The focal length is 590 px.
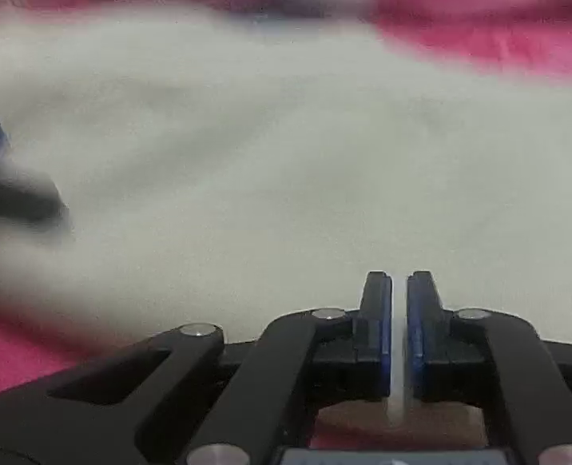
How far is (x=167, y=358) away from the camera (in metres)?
0.088

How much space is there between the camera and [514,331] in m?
0.089

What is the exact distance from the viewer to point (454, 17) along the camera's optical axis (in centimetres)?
53.6

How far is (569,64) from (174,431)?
0.538m

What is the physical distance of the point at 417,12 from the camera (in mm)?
532

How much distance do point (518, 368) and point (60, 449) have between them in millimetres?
59

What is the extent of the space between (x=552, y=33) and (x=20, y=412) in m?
0.661

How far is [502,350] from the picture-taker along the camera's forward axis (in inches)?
3.22

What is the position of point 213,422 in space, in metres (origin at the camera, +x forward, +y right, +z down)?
(0.068, -0.009, 0.023)

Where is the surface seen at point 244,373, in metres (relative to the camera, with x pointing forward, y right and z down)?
(0.080, -0.006, 0.019)

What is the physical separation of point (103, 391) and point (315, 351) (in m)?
0.033

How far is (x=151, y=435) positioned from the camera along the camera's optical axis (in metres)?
0.069

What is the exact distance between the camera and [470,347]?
9.2 cm

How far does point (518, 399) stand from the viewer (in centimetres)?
6.8

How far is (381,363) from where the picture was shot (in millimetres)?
91

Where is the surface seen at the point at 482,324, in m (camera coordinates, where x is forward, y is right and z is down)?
(0.092, 0.031, 0.015)
